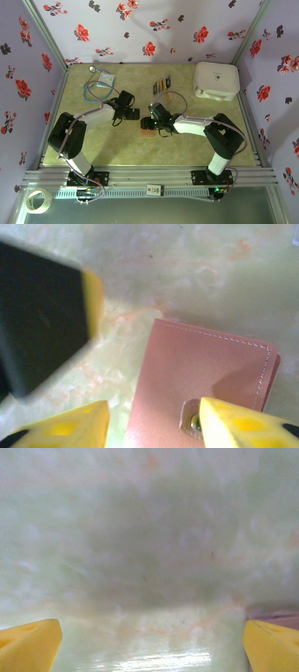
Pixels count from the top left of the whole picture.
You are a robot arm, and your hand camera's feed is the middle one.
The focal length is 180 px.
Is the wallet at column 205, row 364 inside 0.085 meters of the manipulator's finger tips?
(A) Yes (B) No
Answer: A
